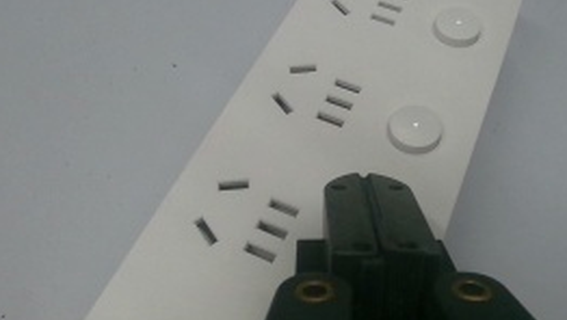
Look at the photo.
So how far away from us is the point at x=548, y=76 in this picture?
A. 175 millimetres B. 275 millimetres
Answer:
A.
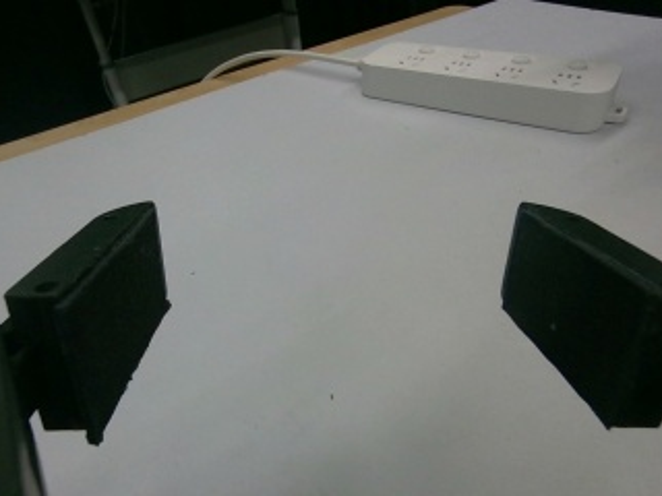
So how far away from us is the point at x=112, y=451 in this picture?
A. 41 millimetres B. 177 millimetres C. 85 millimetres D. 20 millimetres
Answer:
B.
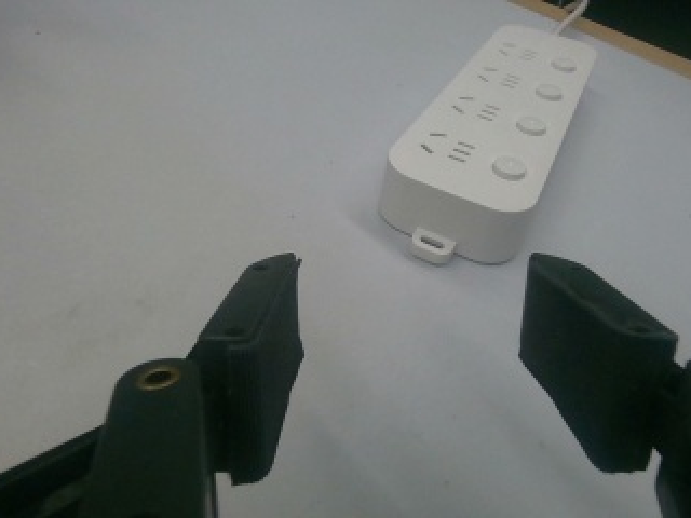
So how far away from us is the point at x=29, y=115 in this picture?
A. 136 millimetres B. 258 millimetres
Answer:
B.
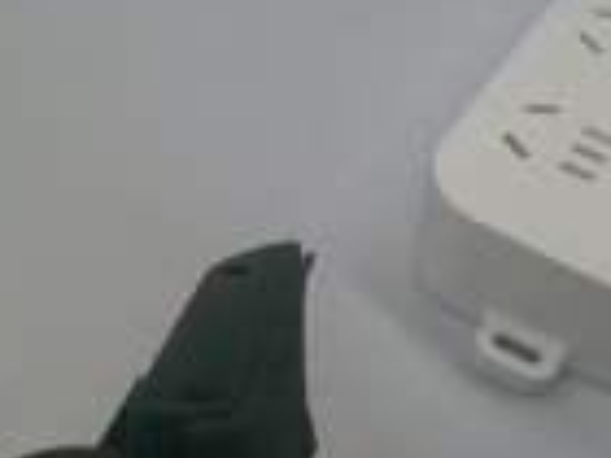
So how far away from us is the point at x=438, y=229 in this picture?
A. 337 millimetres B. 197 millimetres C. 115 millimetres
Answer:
B.
